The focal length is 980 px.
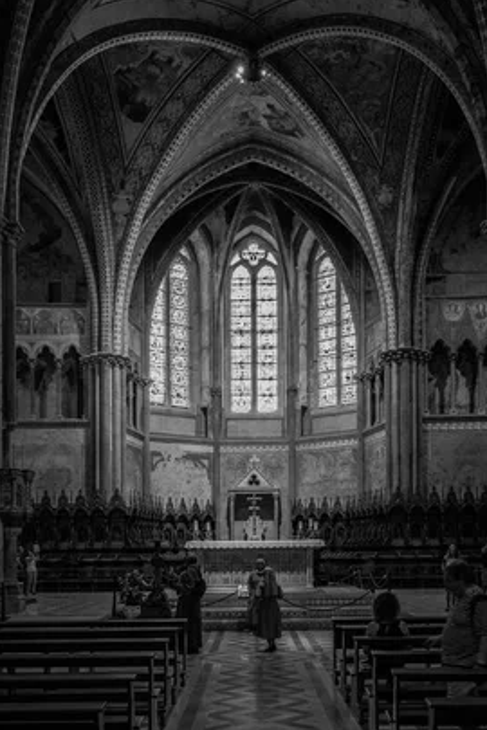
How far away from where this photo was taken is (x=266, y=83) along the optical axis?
1132 inches

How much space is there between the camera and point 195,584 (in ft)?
45.9

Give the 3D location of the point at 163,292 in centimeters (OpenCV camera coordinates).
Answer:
(-313, -280, 3841)

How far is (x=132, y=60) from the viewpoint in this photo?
88.4ft

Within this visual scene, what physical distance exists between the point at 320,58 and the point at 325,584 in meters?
14.5

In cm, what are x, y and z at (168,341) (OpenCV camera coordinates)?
(-293, -91, 3837)

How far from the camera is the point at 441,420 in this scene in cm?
3108

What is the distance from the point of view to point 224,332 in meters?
39.3

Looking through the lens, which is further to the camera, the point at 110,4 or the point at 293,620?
the point at 110,4

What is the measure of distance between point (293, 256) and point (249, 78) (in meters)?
13.6

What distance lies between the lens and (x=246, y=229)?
39501 mm

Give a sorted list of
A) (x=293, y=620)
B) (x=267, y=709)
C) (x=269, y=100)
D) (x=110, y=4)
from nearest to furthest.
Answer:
(x=267, y=709), (x=293, y=620), (x=110, y=4), (x=269, y=100)

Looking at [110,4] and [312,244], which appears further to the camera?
[312,244]

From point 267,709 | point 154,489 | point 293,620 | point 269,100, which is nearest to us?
point 267,709

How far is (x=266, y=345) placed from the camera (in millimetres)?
39414

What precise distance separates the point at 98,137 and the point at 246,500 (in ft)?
50.2

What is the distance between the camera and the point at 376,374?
34.1 meters

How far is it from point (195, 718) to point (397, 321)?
905 inches

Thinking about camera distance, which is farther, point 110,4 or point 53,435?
point 53,435

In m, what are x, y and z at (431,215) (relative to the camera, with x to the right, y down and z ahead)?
(5.76, -4.56, 30.17)

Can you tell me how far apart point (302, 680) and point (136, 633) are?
98.1 inches

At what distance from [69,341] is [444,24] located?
16.6 m

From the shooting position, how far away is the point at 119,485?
31.6 m
